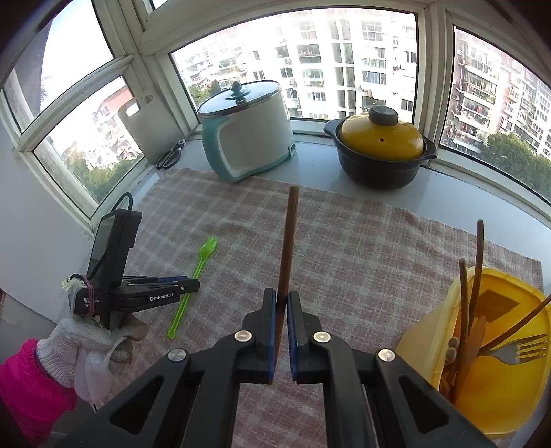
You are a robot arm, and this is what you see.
Tell me the depth offset from point column 106, row 323 to point column 401, row 153. (in centimetres)
about 10.3 cm

Along the viewing direction, how far away is point column 432, row 301? (in centimetres)
about 20.7 cm

Identify the one closer to the camera: point column 424, row 146 or point column 291, row 139.
point column 424, row 146

Tell me the distance from the viewpoint to point column 286, row 95. (in centimetres)
about 42.1 cm

Estimate how far from the lens point column 400, row 317 is. (in centimetres)
about 21.0 cm

For the log: distance between point column 400, row 317 and point column 424, row 146? (in centimetres)
about 26.5 cm

